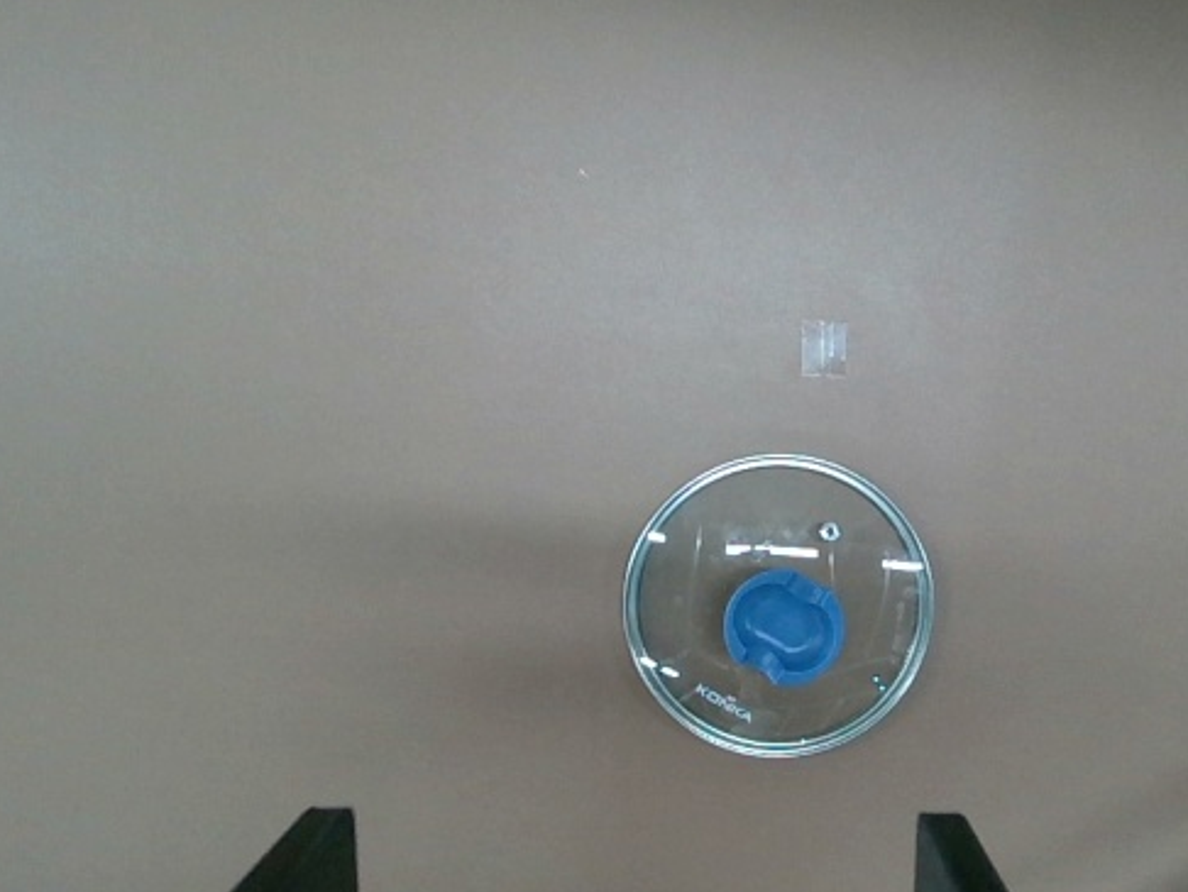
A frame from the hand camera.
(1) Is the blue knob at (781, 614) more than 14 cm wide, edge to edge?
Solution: No
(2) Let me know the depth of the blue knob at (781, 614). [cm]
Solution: 47.9
